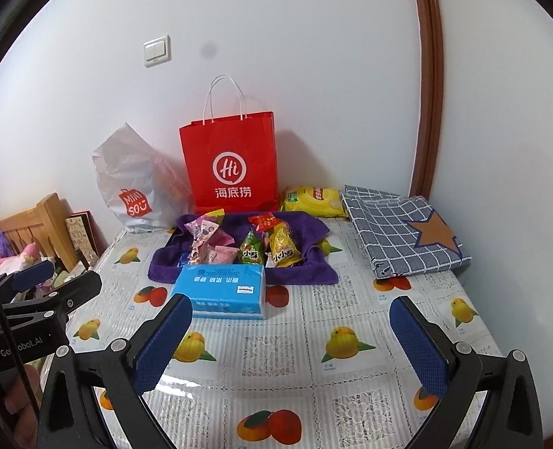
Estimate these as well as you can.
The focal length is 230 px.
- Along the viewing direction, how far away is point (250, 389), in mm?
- 260 millimetres.
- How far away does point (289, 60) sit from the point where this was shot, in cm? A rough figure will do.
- 51 centimetres.
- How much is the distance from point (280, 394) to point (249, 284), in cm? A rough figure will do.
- 18 centimetres.
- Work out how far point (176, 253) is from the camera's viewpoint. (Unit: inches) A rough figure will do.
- 20 inches.
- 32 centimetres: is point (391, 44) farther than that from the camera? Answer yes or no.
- Yes.
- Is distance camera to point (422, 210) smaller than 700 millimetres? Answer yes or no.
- Yes.
